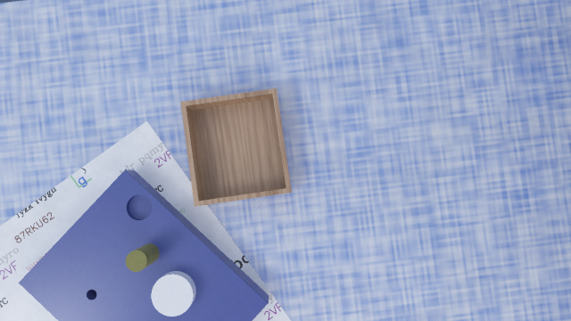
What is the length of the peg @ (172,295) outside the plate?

0.5 inches

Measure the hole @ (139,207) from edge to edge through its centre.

1.0 inches

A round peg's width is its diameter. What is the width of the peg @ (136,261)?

0.8 inches

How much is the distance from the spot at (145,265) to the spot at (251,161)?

5.8 inches

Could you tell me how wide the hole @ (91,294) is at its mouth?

0.4 inches

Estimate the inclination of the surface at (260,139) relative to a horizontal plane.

0°

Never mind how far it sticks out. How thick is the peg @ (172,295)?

1.6 inches

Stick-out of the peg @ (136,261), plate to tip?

1.5 inches

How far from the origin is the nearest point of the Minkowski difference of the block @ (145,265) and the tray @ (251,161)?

0.8 inches

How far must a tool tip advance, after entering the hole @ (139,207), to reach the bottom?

0.3 inches

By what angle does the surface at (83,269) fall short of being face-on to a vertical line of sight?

0°

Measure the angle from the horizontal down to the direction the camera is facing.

88°

